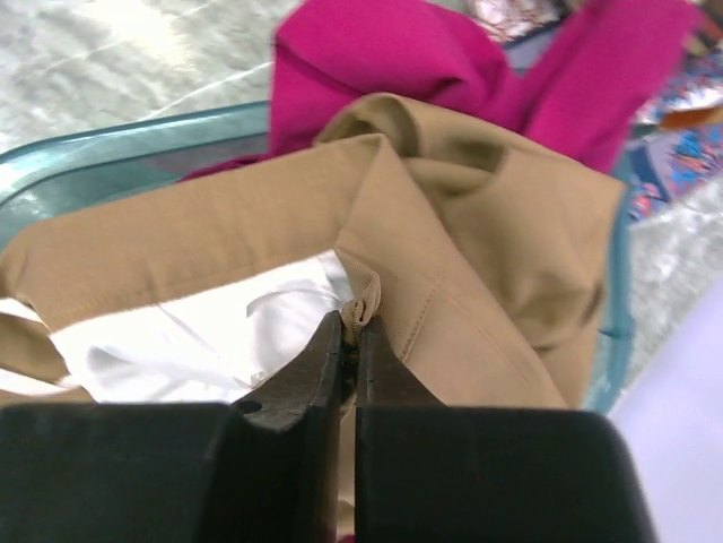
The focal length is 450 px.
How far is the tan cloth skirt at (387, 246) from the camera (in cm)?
19.9
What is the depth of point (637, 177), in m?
0.37
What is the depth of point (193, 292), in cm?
16.9
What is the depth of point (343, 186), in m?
0.17
